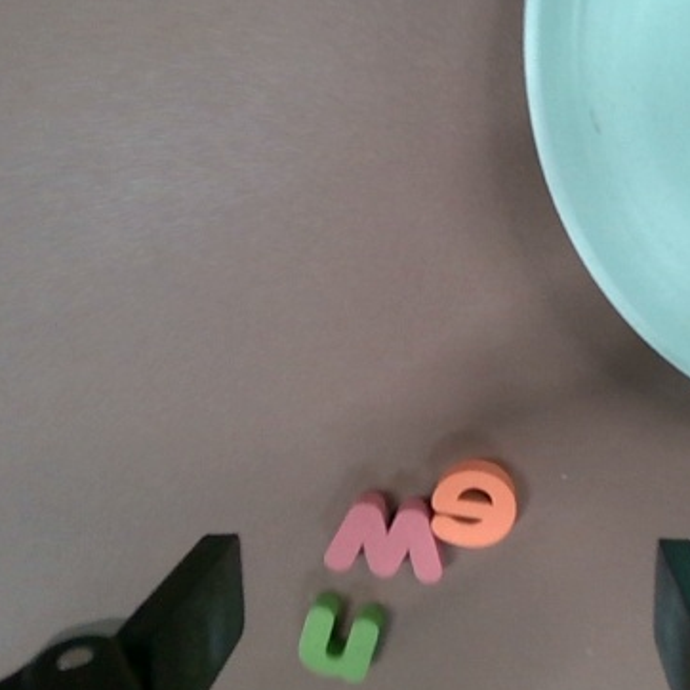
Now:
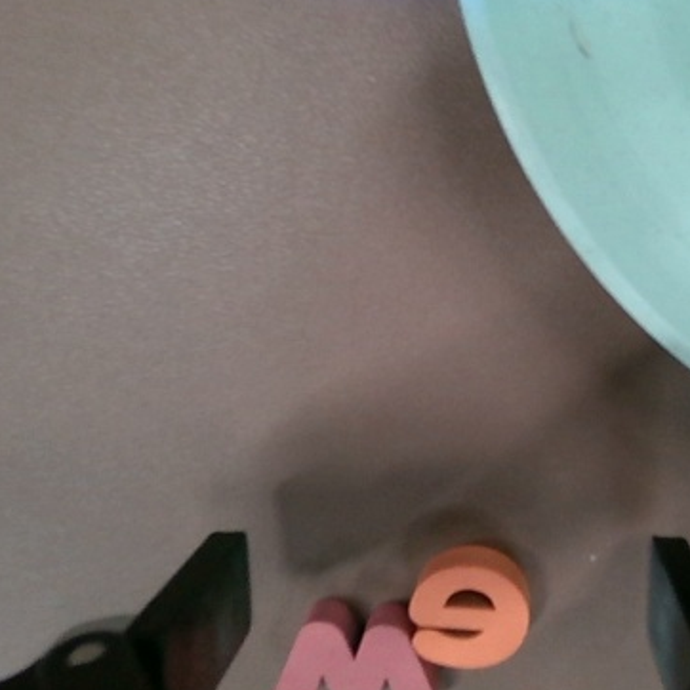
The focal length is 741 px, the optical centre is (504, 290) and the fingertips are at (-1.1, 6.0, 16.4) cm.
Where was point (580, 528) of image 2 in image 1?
[558, 455]
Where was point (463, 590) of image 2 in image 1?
[472, 488]
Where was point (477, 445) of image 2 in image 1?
[493, 388]
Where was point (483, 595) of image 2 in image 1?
[485, 493]
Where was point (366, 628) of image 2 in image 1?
[398, 511]
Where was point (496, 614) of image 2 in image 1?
[493, 508]
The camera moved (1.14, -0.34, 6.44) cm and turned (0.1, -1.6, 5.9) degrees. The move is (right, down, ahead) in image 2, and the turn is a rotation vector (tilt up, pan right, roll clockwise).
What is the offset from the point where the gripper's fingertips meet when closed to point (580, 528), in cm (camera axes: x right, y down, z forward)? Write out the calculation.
In image 1: (558, 455)
Lens distortion: small
With the camera's turn undone = (558, 455) rotated by (-0.1, 1.6, -5.9) degrees = (596, 449)
Parallax in y = 449 - 528 = -79 px
Pixels from centre = 449 - 290 = 159 px
Depth = (focal length * move down - pixels from centre * move ahead) / parallax = (741 * (-0.34) - 159 * 6.44) / (-79) = (-251.94 - 1023.96) / (-79) = -1275.9 / (-79) = 16.2 cm
Right of the camera = (x - centre x) * depth / focal length = (580 - 504) * 16.2 / 741 = 1.7 cm
Down from the camera = (y - centre y) * depth / focal length = (528 - 290) * 16.2 / 741 = 5.2 cm
Offset = (right, down, depth) - fingertips = (1.7, 5.2, 16.2) - (-1.1, 6.0, 16.4) = (2.8, -0.8, -0.2) cm
Between the fingers? maybe
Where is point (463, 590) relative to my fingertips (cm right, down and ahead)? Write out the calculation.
In image 1: (472, 488)
Lens distortion: small
With the camera's turn undone = (472, 488) rotated by (-0.1, 1.6, -5.9) degrees = (513, 490)
Parallax in y = 490 - 590 = -100 px
Pixels from centre = 490 - 290 = 200 px
Depth = (focal length * move down - pixels from centre * move ahead) / parallax = (741 * (-0.34) - 200 * 6.44) / (-100) = (-251.94 - 1288) / (-100) = -1539.94 / (-100) = 15.4 cm
Right of the camera = (x - centre x) * depth / focal length = (463 - 504) * 15.4 / 741 = -0.9 cm
Down from the camera = (y - centre y) * depth / focal length = (590 - 290) * 15.4 / 741 = 6.2 cm
Offset = (right, down, depth) - fingertips = (-0.9, 6.2, 15.4) - (-1.1, 6.0, 16.4) = (0.2, 0.2, -1.0) cm
Between the fingers? yes
